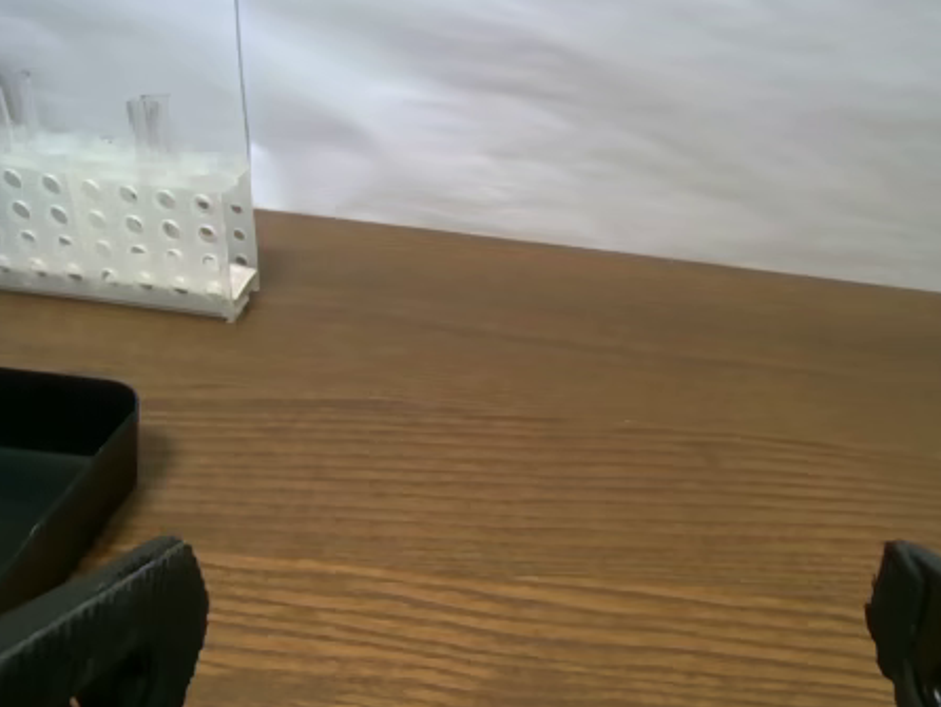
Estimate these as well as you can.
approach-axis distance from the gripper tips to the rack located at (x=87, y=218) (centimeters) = 33.3
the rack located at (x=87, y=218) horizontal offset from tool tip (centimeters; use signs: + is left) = +27.8
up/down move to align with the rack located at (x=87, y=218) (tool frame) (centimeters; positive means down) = +4.3
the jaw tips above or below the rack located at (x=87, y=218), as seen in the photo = below
